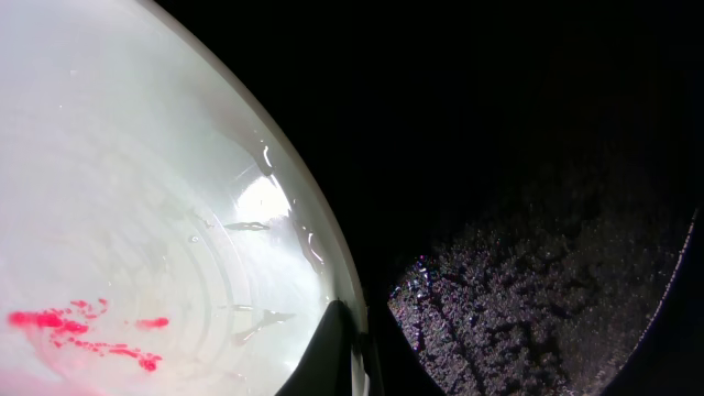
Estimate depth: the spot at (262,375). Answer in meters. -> 0.123 m
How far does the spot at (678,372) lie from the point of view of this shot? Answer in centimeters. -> 10.4 cm
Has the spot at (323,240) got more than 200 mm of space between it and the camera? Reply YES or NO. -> NO
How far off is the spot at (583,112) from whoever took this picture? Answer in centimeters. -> 7.7 cm
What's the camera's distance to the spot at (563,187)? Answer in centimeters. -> 8.5 cm
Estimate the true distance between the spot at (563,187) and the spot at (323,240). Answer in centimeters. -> 6.2 cm
